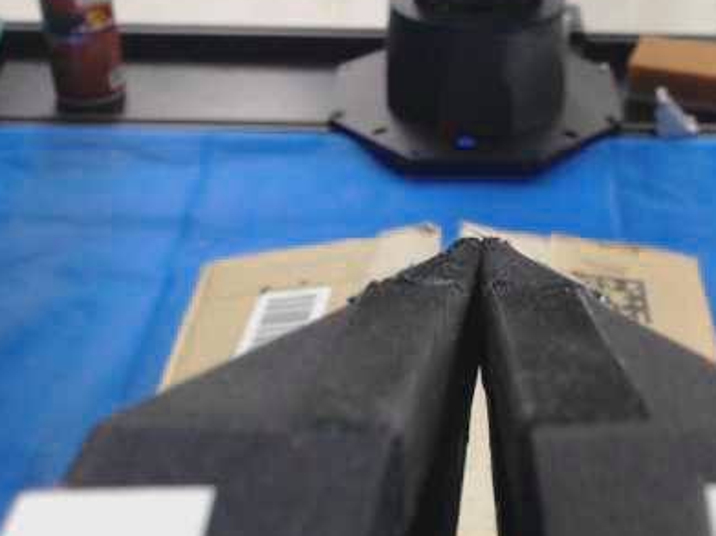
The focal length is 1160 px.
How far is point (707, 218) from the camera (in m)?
0.73
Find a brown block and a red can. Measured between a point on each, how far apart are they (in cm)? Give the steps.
Brown block: at (700, 75), depth ≈ 86.2 cm
Red can: at (79, 30), depth ≈ 84.3 cm
Offset across the image ≈ 45.5 cm
Depth offset = 86.2 - 84.3 = 1.9 cm
Distance = √(offset across the image² + depth offset²) = √(45.5² + 1.9²) = 45.5 cm
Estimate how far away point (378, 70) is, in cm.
87.1
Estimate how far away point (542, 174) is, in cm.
77.3
